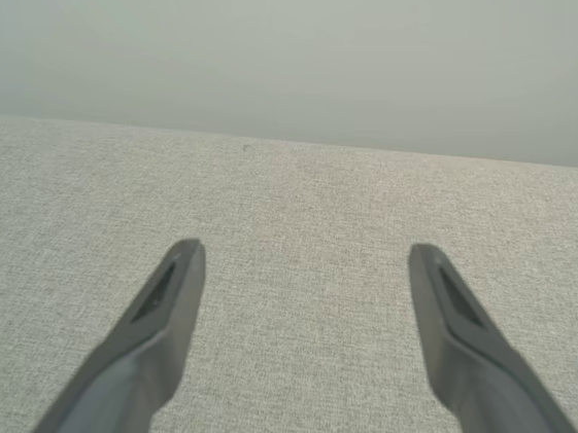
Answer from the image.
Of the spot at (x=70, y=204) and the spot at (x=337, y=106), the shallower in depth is the spot at (x=70, y=204).
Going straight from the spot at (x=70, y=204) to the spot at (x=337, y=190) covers 7.6 inches.
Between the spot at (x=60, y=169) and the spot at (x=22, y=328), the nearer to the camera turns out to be the spot at (x=22, y=328).
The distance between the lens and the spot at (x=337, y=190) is 15.2 inches.
